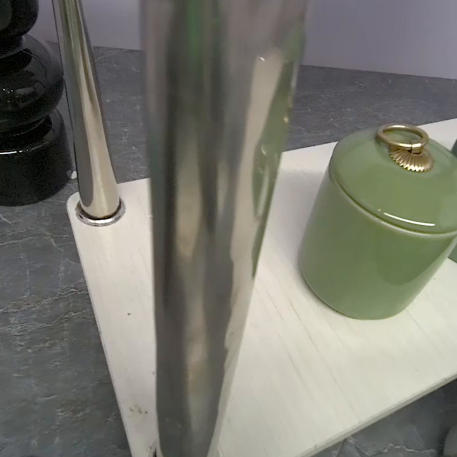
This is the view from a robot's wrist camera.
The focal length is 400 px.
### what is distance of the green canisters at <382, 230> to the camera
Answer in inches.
7.2 inches

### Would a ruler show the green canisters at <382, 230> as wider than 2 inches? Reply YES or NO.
YES

